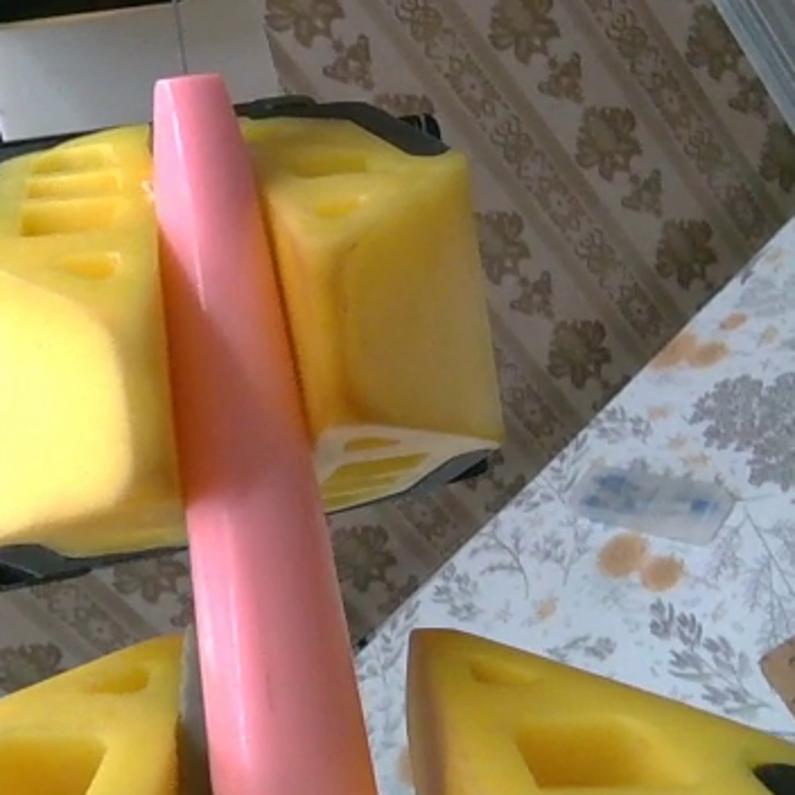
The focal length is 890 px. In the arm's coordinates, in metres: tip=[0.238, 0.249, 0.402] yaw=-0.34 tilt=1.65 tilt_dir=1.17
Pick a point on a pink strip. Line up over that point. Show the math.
Pink strip: at (245, 452)
Where the gripper would land: (313, 674)
Gap right in the picture ≈ 0.017 m (measured in the arm's xy plane; from this camera angle, the point appears left of the landing spot)
Gap up in the picture ≈ -0.014 m (measured in the arm's xy plane; from this camera angle, the point appears above the landing spot)
Picture right, in the arm's axes = (cos(yaw), sin(yaw)) = (cos(-0.34), sin(-0.34)) = (0.943, -0.333)
Picture up, in the arm's axes = (-sin(yaw), cos(yaw)) = (0.333, 0.943)
Move = gap right * picture right + gap up * picture up = 0.017 * (0.943, -0.333) + (-0.014) * (0.333, 0.943) = (0.011, -0.019) m
New position = tip + move = (0.238, 0.249) + (0.011, -0.019) = (0.249, 0.230) m
Length of the move = sqrt(0.011^2 + (-0.019)^2) = 0.022 m
Lined up before moving (within 0.02 m)? 0.022 >= 0.02, so no
